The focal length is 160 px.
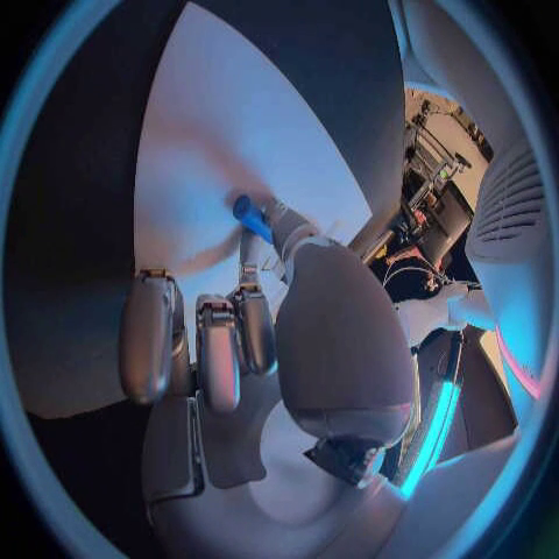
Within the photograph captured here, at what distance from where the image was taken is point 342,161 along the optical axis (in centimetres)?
13.0

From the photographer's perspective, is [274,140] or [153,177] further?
[274,140]

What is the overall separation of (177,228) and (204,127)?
0.052 metres

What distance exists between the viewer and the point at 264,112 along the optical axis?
6.7 centimetres

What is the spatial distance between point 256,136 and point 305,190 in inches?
2.69

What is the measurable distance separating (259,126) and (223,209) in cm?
4.8

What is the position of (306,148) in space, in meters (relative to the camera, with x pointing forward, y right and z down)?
(0.100, 0.023, -0.078)

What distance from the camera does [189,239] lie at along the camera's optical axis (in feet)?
0.318

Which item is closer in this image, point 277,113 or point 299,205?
point 277,113

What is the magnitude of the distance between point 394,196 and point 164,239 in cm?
48.3

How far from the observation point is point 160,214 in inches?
2.83

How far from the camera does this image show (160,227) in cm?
7.7

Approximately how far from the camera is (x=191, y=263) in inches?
4.45

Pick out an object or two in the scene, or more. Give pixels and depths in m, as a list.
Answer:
- board (221,127): 0.061 m

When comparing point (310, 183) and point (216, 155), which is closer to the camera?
point (216, 155)

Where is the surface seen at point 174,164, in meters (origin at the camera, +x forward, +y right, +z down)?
(0.060, -0.050, -0.045)

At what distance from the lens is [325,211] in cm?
17.8

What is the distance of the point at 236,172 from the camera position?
0.279ft
